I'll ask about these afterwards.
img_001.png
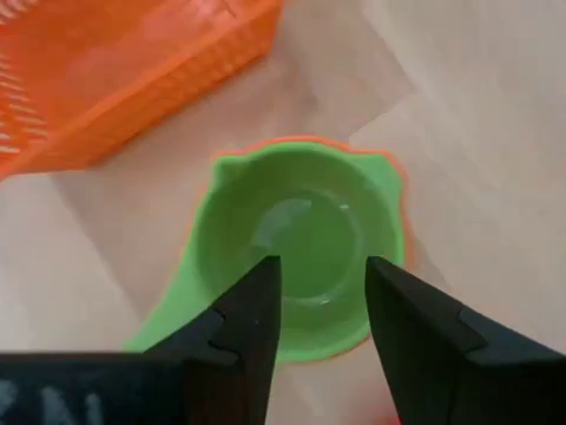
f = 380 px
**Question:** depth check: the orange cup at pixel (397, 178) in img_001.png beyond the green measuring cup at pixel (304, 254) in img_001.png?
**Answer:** No

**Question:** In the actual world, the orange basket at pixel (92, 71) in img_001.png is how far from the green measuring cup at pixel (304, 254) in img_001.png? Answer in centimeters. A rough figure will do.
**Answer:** About 15 centimeters

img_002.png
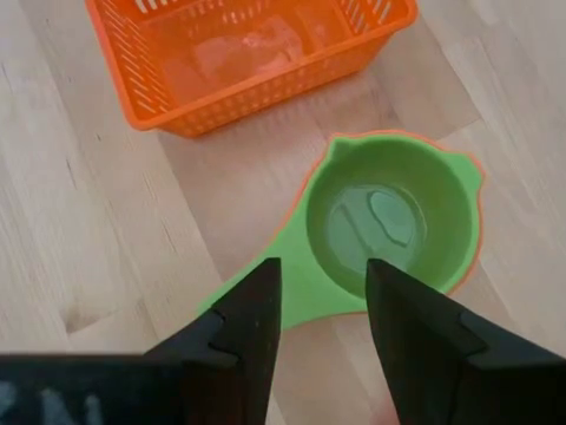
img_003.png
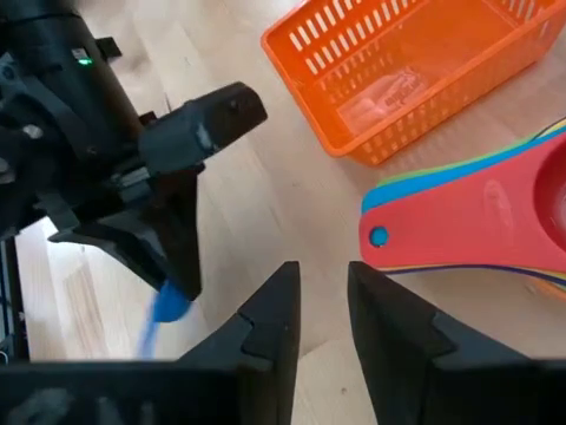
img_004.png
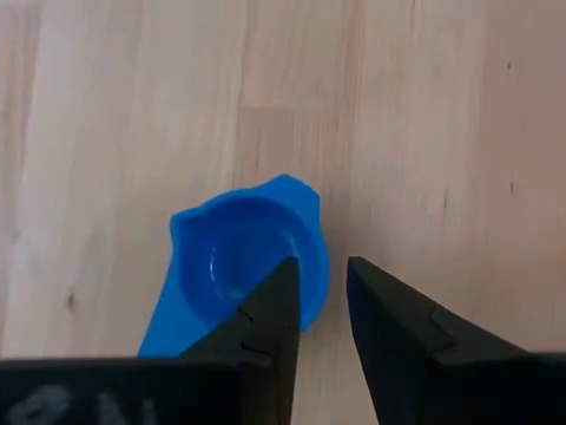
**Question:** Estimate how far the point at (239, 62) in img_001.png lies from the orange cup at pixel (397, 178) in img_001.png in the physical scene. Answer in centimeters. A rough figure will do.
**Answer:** About 10 centimeters

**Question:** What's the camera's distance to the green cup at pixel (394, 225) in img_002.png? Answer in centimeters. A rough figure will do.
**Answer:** About 21 centimeters

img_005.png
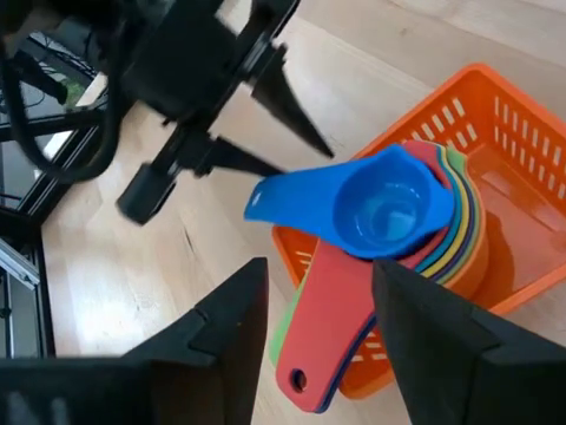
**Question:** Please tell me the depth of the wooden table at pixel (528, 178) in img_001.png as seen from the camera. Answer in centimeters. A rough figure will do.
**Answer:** About 19 centimeters

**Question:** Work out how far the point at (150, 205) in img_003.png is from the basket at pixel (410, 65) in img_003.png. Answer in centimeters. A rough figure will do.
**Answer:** About 20 centimeters

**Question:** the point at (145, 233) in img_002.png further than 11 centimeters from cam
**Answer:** Yes

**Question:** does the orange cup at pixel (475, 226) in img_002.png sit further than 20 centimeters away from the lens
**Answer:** No

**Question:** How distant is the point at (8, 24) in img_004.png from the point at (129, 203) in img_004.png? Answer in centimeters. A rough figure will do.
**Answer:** About 10 centimeters

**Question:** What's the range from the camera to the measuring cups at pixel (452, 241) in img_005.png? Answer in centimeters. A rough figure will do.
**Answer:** About 16 centimeters

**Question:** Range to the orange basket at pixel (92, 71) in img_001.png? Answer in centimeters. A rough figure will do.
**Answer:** About 21 centimeters

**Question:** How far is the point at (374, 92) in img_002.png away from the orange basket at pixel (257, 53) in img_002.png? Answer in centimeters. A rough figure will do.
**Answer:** About 8 centimeters

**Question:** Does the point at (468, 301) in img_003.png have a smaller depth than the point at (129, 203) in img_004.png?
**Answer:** No

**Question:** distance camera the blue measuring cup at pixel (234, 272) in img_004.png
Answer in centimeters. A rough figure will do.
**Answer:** About 15 centimeters

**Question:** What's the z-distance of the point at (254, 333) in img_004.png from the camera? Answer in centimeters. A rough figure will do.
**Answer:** About 6 centimeters

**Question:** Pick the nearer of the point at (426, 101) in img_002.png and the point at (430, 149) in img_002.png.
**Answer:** The point at (430, 149) in img_002.png

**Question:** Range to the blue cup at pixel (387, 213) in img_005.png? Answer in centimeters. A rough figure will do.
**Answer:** About 18 centimeters

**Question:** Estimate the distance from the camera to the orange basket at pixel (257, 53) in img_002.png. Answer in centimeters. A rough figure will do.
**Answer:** About 25 centimeters

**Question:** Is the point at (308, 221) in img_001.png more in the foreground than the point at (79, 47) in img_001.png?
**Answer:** Yes

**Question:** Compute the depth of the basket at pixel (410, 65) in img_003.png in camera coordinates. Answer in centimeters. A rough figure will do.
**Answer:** About 26 centimeters

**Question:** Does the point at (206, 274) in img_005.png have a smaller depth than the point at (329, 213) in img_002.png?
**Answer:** No

